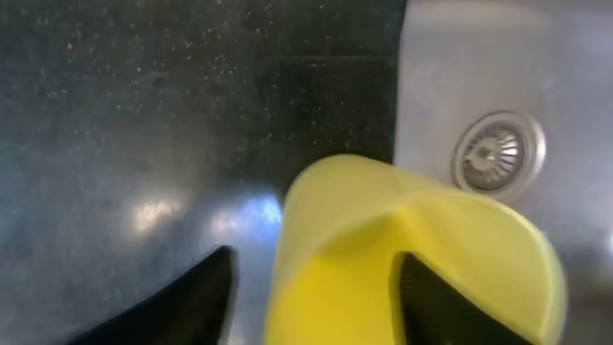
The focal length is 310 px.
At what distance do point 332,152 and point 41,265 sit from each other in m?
0.139

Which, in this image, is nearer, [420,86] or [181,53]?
[181,53]

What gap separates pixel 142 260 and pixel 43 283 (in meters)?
0.043

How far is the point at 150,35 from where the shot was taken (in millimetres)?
121

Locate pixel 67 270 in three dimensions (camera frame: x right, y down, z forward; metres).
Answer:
(-0.104, 0.044, 0.138)

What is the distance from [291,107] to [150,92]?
58mm

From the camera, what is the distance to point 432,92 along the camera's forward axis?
14.7 centimetres

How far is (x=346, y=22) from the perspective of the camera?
0.434 feet

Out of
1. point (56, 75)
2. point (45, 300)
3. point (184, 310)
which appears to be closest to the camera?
point (184, 310)

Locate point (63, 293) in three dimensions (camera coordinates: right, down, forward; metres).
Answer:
(-0.108, 0.055, 0.140)

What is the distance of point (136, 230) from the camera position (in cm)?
13.9

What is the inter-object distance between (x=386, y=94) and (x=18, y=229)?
0.559 feet

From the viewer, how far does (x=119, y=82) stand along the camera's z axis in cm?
12.3

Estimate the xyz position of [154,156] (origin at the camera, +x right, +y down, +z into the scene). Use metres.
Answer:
(-0.062, -0.007, 0.133)

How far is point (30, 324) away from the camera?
0.141 metres

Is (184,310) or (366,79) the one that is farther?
(366,79)

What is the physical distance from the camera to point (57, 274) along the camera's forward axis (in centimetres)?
13.8

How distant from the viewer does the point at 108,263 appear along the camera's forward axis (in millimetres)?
141

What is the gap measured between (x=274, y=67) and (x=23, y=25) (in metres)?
0.092

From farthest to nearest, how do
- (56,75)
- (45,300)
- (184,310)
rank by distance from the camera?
(45,300) > (56,75) > (184,310)

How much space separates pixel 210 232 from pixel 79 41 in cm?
9.2

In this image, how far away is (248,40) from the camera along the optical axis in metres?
0.127
